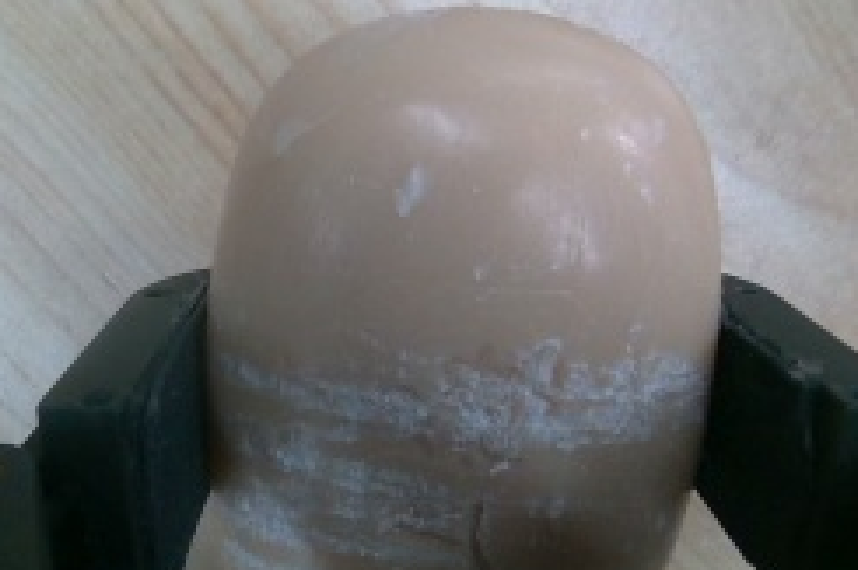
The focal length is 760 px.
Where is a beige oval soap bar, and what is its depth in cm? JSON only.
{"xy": [460, 305], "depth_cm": 6.6}
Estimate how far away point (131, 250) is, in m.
0.125
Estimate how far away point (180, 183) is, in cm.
12.3
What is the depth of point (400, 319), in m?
0.067
